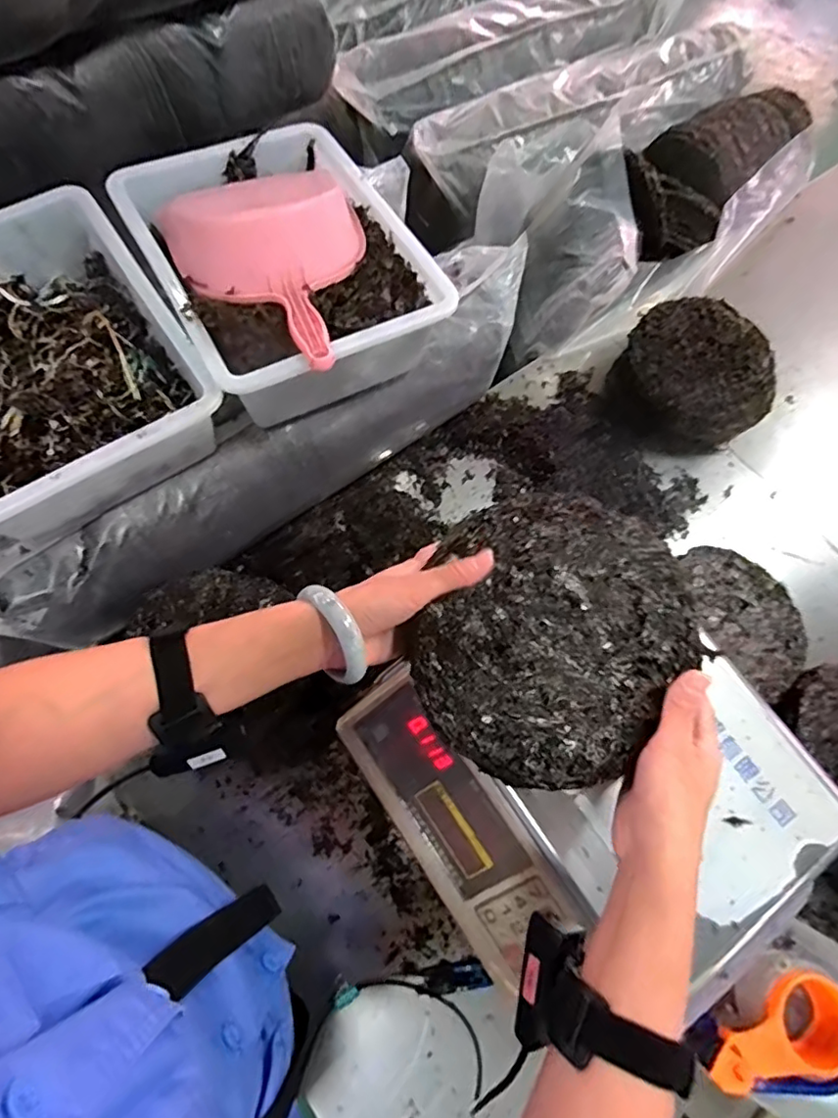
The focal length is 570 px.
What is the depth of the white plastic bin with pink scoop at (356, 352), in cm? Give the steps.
Edge pixels: (225, 142), (367, 390)
Actual span ≈ 33.0 cm
Span in pixels = √((367 - 225)² + (390 - 142)²) = 286 px
Distance = focal length · actual span / span in pixels = 570 · 33.0 / 286 = 65.8 cm
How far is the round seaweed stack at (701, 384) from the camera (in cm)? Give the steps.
Edge pixels: (606, 378), (776, 378)
Actual span ≈ 26.6 cm
Span in pixels = 776 - 606 = 170 px
Distance = focal length · actual span / span in pixels = 570 · 26.6 / 170 = 89.2 cm
